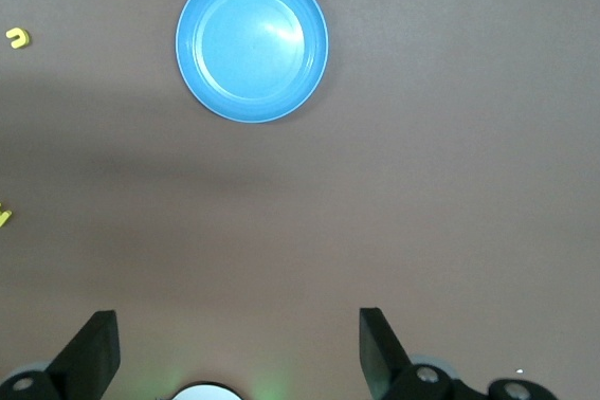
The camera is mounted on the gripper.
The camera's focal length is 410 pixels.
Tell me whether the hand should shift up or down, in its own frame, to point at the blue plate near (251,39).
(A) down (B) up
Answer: (B) up
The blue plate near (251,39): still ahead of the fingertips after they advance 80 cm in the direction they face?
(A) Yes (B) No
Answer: (B) No
